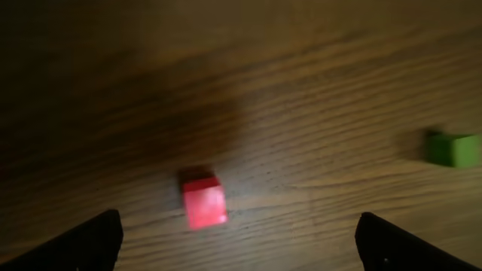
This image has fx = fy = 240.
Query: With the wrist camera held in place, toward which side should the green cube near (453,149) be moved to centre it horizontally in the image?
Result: Left
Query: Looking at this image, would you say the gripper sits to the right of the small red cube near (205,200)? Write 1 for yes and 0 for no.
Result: 1
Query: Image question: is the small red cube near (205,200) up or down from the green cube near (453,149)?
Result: Down
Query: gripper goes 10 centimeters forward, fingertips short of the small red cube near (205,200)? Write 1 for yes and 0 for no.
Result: 0
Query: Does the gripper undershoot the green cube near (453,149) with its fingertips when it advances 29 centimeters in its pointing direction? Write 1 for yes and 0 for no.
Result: 0
